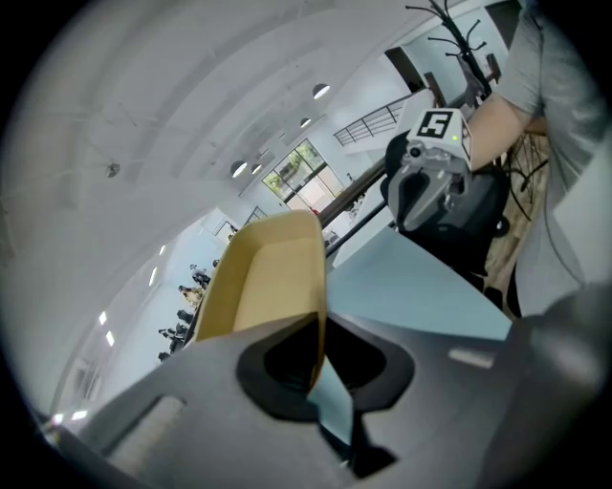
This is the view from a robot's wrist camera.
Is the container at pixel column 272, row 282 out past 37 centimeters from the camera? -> no
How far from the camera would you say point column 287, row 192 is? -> approx. 632.7 centimeters
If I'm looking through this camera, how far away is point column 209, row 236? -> approx. 444.5 centimeters
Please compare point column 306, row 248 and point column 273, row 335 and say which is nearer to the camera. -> point column 273, row 335
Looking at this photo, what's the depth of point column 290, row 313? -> approx. 14.3 centimeters
